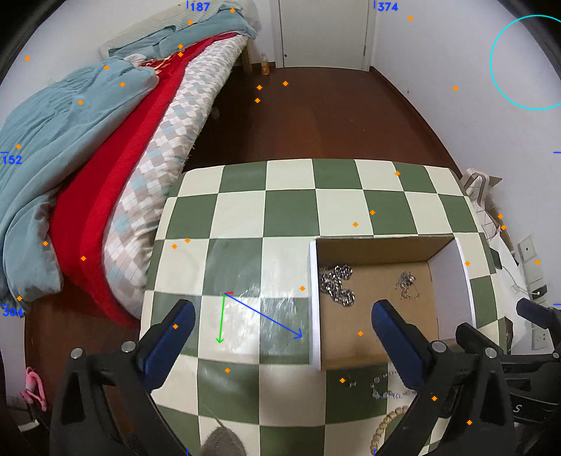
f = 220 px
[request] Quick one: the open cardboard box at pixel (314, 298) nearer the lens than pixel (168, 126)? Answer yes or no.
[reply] yes
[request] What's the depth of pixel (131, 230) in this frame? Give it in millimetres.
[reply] 290
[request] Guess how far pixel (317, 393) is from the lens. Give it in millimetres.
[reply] 188
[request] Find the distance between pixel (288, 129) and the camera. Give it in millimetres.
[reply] 1052
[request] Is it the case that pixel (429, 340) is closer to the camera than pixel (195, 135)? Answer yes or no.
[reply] yes
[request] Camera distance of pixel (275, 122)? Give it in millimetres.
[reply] 1090
